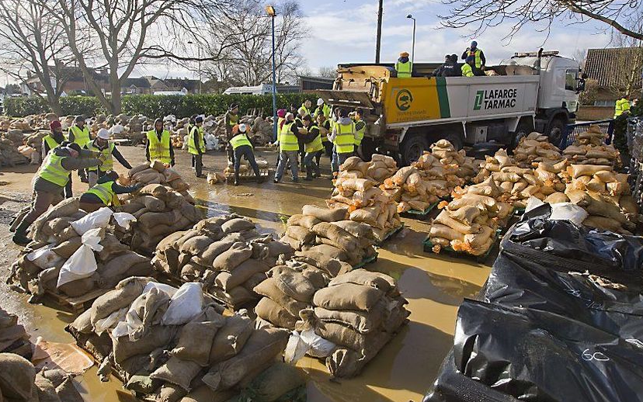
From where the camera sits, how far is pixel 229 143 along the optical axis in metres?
11.1

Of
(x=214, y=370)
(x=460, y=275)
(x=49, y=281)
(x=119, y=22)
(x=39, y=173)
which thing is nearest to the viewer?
(x=214, y=370)

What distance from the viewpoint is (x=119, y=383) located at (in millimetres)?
3306

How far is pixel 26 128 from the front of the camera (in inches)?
635

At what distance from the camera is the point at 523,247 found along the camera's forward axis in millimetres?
3821

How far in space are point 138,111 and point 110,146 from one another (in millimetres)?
19211

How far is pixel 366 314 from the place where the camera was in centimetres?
339

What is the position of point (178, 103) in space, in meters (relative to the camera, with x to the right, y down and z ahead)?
(-7.90, -5.35, 24.14)

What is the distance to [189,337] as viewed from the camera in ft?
9.43

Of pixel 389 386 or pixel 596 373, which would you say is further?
pixel 389 386

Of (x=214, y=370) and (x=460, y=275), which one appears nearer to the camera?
(x=214, y=370)

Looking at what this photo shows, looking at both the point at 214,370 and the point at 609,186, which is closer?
the point at 214,370

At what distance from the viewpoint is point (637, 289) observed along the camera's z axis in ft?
11.2

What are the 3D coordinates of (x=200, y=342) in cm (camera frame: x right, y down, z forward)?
(-81, 95, 287)

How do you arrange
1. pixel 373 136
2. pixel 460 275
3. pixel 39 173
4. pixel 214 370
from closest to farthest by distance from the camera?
1. pixel 214 370
2. pixel 460 275
3. pixel 39 173
4. pixel 373 136

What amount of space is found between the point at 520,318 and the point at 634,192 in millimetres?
6636

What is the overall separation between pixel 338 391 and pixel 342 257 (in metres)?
1.89

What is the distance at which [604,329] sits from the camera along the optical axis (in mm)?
2477

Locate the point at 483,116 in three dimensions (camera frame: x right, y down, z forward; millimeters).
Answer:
(4204, -2199, 11473)

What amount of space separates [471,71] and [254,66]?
98.8ft

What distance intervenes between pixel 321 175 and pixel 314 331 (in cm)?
768

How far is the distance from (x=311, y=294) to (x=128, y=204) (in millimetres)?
3302

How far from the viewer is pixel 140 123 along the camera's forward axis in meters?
18.6
